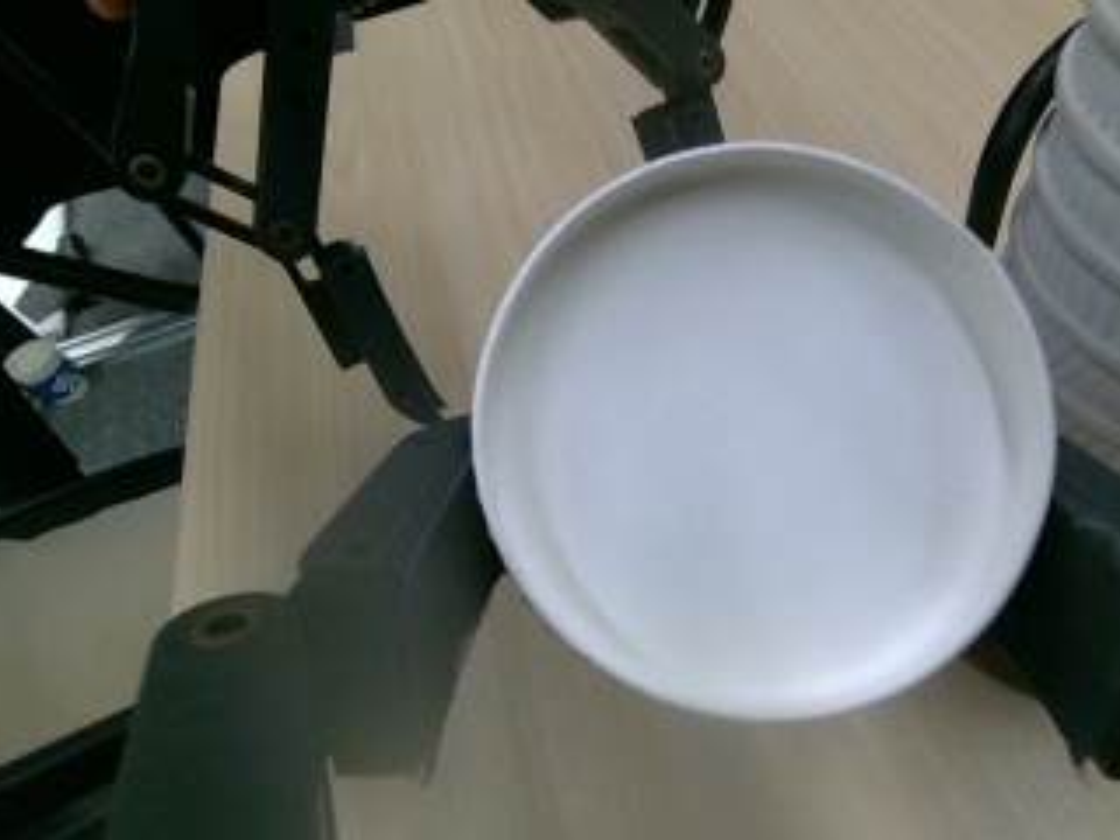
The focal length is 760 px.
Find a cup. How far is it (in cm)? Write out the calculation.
Location: (36, 365)
Edges: (20, 348), (72, 400)
Size in the image = √((72 - 20)² + (400 - 348)²) = 74 px
Actual size ≈ 10.9 cm
Depth = focal length × actual size / size in the image = 760 × 10.9 / 74 = 111.9 cm
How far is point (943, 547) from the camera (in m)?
0.080
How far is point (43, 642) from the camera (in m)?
0.331
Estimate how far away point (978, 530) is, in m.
0.079
